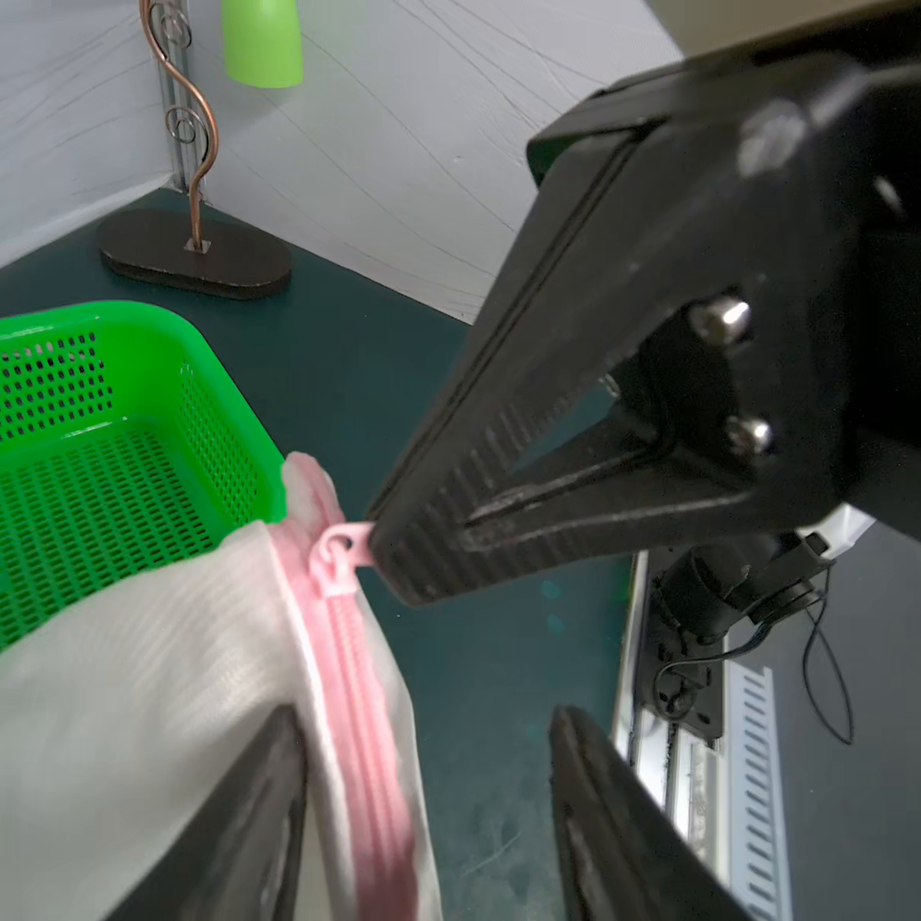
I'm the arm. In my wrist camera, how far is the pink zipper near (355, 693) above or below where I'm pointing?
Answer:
up by 1.7cm
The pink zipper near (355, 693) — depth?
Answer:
8.4cm
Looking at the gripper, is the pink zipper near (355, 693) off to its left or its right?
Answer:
left
